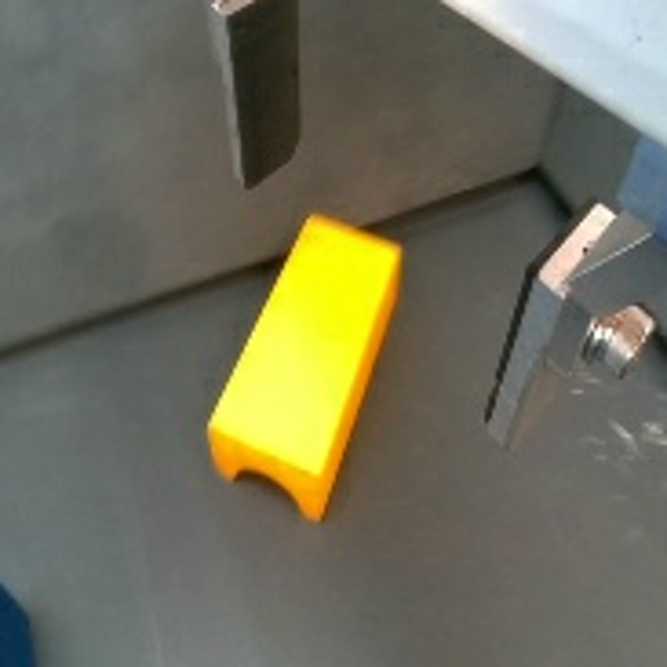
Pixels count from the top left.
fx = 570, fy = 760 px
**Question:** Are the camera and the point at x=318, y=52 less than 100 mm apart? Yes or no?
**Answer:** no

**Question:** At what distance from the camera does the point at x=577, y=457 appear?
**Answer:** about 246 mm

**Question:** Depth of the point at x=67, y=475 from the viewer?
**Answer:** about 239 mm

